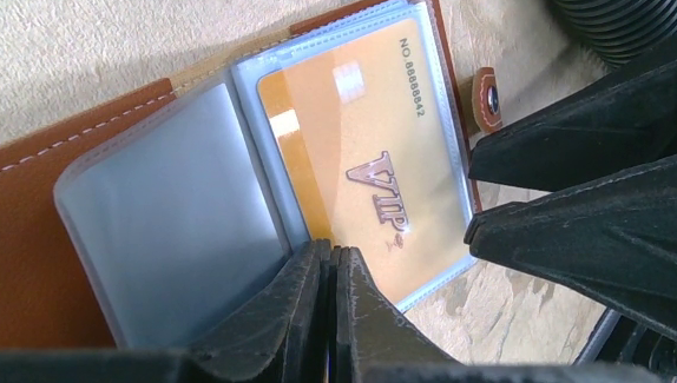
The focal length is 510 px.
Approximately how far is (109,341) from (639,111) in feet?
0.509

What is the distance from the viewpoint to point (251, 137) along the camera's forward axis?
0.421 ft

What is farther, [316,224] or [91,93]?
[316,224]

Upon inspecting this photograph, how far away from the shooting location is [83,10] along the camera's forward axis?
11.3 centimetres

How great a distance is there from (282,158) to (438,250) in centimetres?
7.0

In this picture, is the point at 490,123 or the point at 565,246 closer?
the point at 565,246

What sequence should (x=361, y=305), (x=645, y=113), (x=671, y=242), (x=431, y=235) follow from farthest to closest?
(x=431, y=235), (x=645, y=113), (x=671, y=242), (x=361, y=305)

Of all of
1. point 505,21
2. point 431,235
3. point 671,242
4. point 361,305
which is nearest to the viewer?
point 361,305

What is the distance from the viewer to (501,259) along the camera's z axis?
0.143 meters

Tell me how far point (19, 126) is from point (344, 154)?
0.260 ft

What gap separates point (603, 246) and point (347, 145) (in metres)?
0.074

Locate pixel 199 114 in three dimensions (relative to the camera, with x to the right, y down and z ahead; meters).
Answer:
(-0.032, -0.018, 0.117)

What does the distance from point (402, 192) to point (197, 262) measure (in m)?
0.070

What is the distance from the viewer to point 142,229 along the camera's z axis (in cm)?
11.1

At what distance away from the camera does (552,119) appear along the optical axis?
0.153 m

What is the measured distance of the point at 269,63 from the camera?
0.129 m

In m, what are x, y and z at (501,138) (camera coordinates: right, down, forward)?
(0.053, -0.017, 0.162)

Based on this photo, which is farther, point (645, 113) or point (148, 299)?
point (645, 113)

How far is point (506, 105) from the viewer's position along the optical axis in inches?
8.21

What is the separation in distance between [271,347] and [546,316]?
0.212 meters

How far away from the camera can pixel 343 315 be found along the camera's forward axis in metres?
0.093

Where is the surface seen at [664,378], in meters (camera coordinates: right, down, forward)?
(0.213, 0.122, 0.323)

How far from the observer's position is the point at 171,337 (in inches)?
4.61
